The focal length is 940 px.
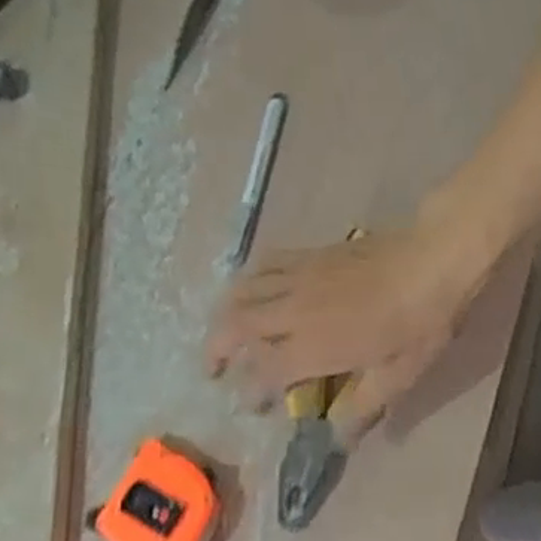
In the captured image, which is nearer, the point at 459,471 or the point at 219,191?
the point at 459,471

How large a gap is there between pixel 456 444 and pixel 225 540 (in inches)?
6.03

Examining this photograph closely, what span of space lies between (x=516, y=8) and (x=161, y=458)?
0.427 metres

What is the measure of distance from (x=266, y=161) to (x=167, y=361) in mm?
151

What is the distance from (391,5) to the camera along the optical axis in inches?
27.34

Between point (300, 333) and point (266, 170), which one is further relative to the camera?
point (266, 170)

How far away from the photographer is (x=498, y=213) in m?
0.472

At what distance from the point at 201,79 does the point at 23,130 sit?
0.429ft

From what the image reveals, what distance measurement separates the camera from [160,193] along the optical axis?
0.659 meters

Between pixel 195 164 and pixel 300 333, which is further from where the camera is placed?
pixel 195 164

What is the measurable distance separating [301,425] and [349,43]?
0.296m

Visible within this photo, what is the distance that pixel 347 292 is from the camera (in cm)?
50.7

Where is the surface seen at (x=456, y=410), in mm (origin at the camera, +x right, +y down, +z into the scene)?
(117, 88, 589)

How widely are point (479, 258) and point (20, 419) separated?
0.993 feet

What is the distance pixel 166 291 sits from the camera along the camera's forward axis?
2.100ft

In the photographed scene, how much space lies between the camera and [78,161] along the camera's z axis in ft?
2.069

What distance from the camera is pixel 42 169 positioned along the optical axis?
0.632m

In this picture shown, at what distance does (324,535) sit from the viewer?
586mm

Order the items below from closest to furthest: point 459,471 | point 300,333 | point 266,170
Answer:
point 300,333
point 459,471
point 266,170

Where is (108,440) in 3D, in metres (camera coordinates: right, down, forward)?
(-0.101, 0.106, 0.606)

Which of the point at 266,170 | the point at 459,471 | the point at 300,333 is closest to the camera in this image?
the point at 300,333

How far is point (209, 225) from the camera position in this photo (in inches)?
26.07

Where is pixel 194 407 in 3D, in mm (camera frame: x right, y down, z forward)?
(-48, 86, 607)
